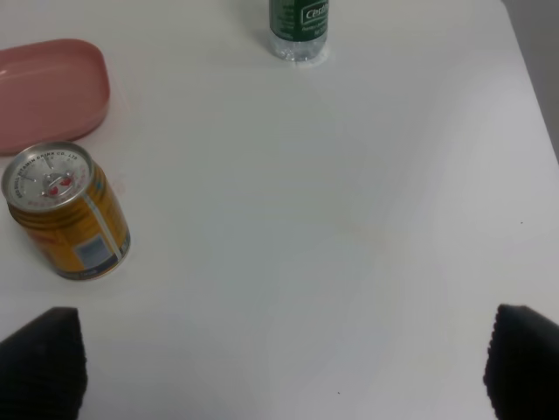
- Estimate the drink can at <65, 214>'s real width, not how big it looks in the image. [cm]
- Something like 6.1 cm.
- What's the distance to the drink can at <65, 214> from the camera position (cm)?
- Close to 33.6 cm.
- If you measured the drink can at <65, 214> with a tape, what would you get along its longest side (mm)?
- Looks like 103 mm.
